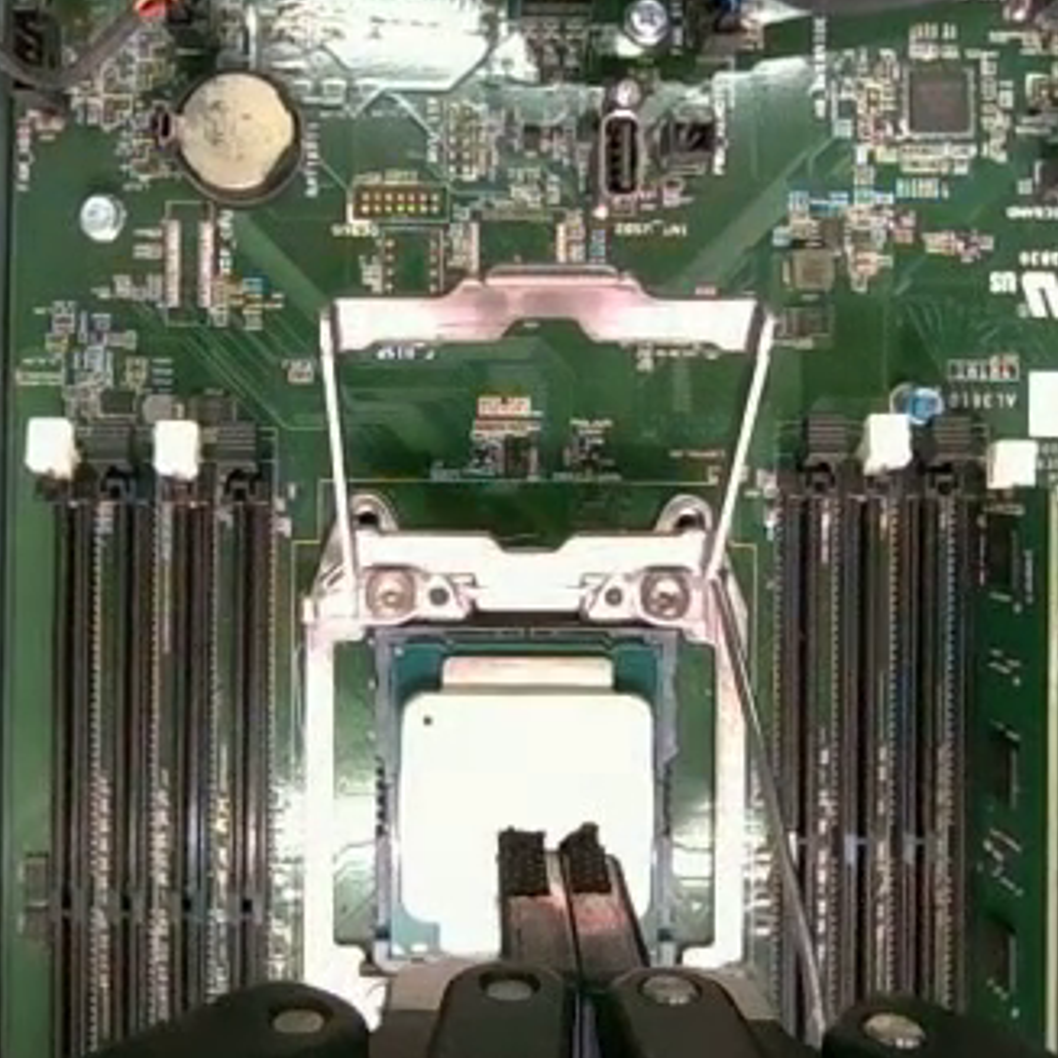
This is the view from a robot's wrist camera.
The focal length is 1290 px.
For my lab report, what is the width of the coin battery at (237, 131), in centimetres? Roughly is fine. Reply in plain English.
The physical width of the coin battery at (237, 131) comes out to 2 centimetres.
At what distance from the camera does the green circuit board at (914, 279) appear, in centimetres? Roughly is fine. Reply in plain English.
From the lens, the green circuit board at (914, 279) is about 23 centimetres away.
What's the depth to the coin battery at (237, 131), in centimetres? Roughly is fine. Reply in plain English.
In camera coordinates, the coin battery at (237, 131) has a depth of 22 centimetres.
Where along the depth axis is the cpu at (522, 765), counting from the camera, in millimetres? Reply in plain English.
Relative to the camera, the cpu at (522, 765) sits at a depth of 218 millimetres.
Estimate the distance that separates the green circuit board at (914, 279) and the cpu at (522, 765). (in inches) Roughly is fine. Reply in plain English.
Straight-line distance, the green circuit board at (914, 279) to the cpu at (522, 765): 4 inches.
